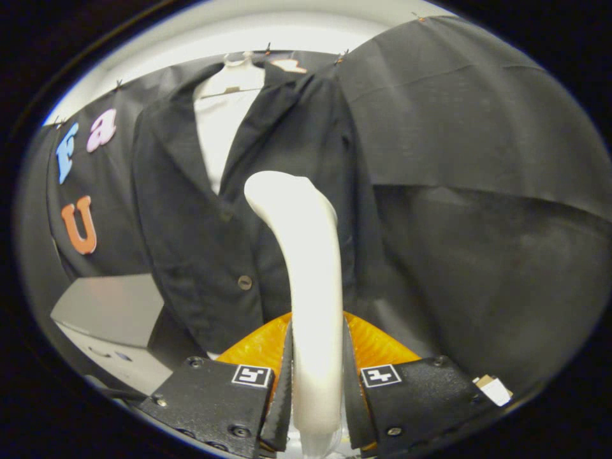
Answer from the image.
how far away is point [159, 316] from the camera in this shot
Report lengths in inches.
roughly 11.2 in
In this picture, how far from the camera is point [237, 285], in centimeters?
roughly 28.4 cm
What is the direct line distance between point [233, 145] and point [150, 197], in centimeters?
roughly 16.0 cm
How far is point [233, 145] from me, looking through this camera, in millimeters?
roughly 256 mm
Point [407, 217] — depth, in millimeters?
roughly 542 mm
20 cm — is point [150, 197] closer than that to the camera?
no
